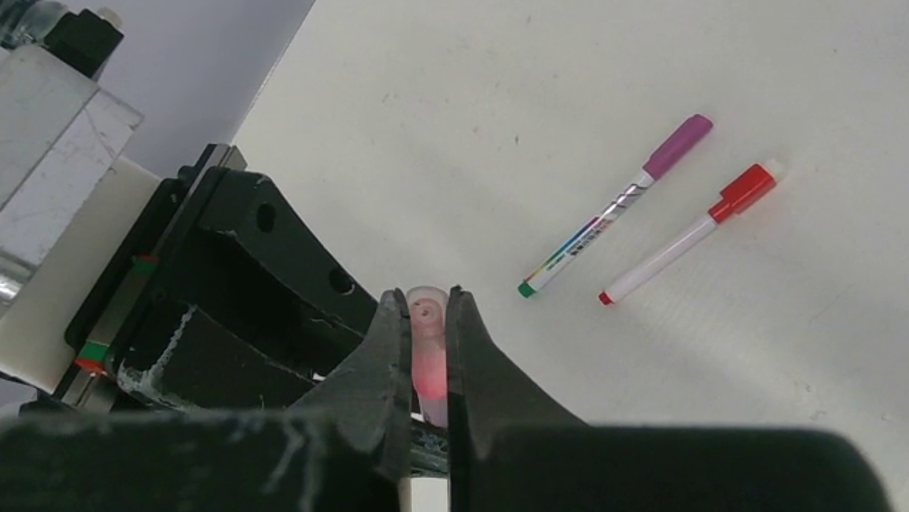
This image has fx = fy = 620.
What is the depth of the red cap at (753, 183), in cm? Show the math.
Real span ≈ 4.0 cm
Opposite edges: (711, 217), (776, 165)
Span in pixels = √((776 − 711)² + (217 − 165)²) = 83 px
Distance from the camera = focal length × real span ÷ span in pixels = 620 × 4.0 ÷ 83 = 29.9 cm
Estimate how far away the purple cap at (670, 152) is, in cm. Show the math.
Real span ≈ 4.1 cm
Opposite edges: (649, 173), (706, 117)
Span in pixels = √((706 − 649)² + (173 − 117)²) = 80 px
Distance from the camera = focal length × real span ÷ span in pixels = 620 × 4.1 ÷ 80 = 31.8 cm
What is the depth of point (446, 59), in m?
0.454
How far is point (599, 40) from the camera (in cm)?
38.5
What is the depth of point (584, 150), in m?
0.370
